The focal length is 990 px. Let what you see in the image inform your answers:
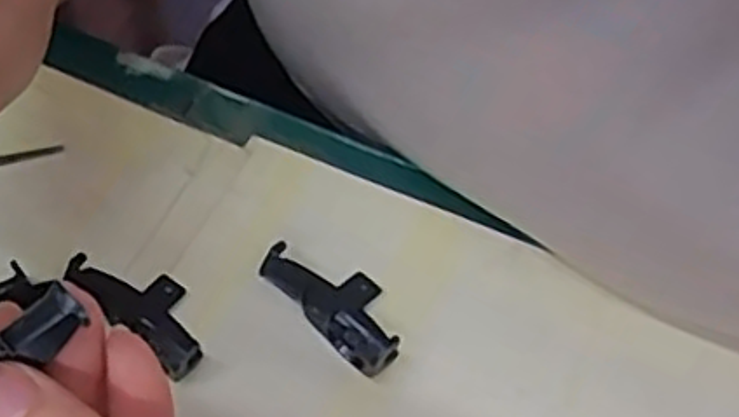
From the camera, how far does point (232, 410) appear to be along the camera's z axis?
0.248 meters

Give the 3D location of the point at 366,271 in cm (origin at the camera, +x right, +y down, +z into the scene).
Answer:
(-0.1, 1.7, 27.4)

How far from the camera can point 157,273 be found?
0.867 feet

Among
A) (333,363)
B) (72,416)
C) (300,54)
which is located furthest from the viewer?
(300,54)

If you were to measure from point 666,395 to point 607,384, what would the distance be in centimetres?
1.4

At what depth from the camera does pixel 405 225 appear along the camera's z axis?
286mm

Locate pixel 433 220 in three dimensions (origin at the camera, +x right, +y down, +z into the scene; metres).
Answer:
(0.017, 0.004, 0.288)

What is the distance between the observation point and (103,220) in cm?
27.4

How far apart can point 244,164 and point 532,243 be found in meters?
0.084

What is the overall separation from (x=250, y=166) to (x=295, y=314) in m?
0.053

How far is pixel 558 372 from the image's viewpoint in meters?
0.263

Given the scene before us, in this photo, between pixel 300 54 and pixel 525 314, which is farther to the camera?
pixel 300 54

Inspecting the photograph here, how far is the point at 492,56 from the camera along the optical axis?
9.58 inches

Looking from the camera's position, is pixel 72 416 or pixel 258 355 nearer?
pixel 72 416

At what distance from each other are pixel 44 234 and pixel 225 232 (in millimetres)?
51

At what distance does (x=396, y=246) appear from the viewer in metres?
0.280

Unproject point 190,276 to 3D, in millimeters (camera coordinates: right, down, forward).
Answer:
(-48, 18, 265)

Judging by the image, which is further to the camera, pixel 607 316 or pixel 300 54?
pixel 300 54

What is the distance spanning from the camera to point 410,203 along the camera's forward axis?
0.291 m

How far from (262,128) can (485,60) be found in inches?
3.19

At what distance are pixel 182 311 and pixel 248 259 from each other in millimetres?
24

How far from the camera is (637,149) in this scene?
23.3 cm

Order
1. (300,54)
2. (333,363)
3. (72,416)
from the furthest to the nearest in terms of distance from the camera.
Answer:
(300,54), (333,363), (72,416)
